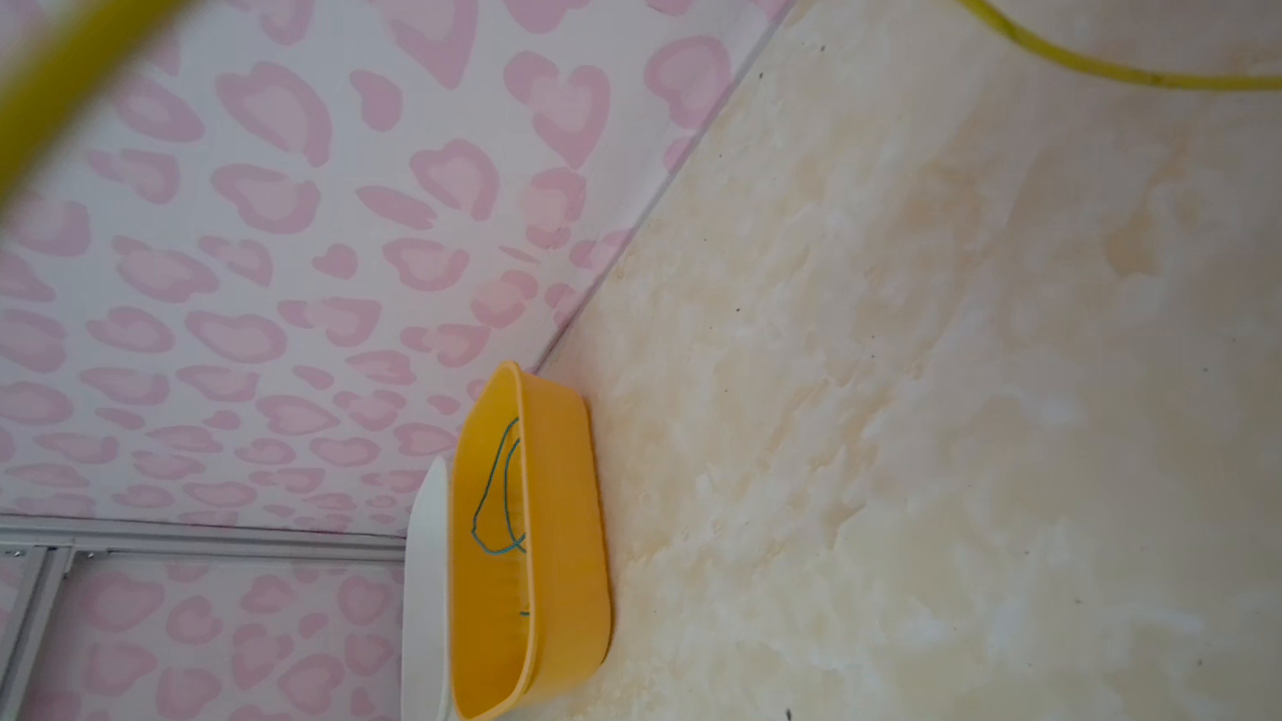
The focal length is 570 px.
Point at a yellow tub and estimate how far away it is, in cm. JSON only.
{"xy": [540, 646], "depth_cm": 34.7}
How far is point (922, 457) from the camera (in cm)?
23.1
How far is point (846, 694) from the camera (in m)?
0.243
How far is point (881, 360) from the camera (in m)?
0.253
